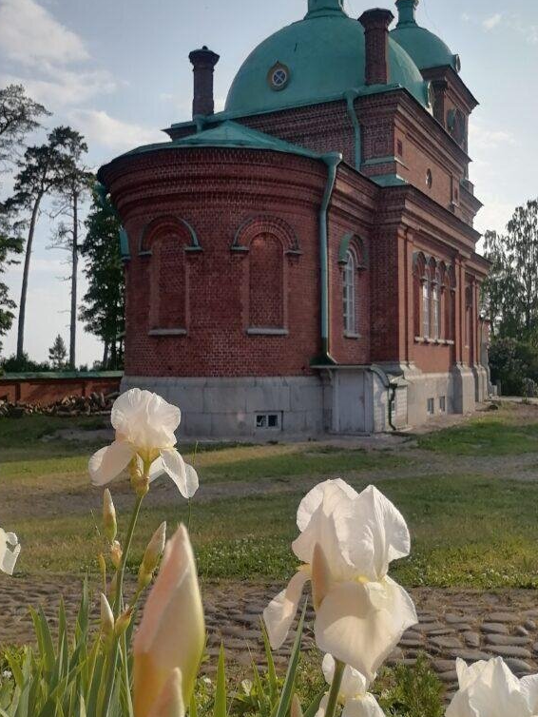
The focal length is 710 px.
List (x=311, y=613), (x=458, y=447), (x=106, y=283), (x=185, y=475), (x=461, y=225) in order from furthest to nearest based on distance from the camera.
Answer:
1. (x=106, y=283)
2. (x=461, y=225)
3. (x=458, y=447)
4. (x=311, y=613)
5. (x=185, y=475)

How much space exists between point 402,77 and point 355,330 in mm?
8947

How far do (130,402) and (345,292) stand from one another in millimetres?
16449

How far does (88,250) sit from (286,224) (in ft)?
72.6

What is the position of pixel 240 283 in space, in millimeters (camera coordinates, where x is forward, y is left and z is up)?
(15382, 624, 1623)

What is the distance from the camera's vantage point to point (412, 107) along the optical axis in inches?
774

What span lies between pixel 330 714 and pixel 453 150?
2597cm

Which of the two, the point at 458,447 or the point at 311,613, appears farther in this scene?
the point at 458,447

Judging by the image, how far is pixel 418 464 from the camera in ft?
40.4

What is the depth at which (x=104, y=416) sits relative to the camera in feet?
67.9

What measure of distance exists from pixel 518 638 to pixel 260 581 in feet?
6.64

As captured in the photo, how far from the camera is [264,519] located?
7.77m

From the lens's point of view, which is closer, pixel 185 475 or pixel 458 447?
pixel 185 475

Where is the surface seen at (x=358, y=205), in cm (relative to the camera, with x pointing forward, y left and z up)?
(1775, -227, 385)

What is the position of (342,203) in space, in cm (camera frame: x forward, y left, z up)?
(1698, -178, 375)

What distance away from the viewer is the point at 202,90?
72.9 feet

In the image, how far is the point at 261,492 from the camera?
9.67m

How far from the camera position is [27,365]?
104ft

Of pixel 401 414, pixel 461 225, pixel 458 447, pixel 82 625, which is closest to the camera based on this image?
pixel 82 625

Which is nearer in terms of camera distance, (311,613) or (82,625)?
(82,625)

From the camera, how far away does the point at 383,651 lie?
98 cm

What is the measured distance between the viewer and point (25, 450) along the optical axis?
1440 centimetres

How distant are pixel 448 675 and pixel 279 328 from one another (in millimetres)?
12092
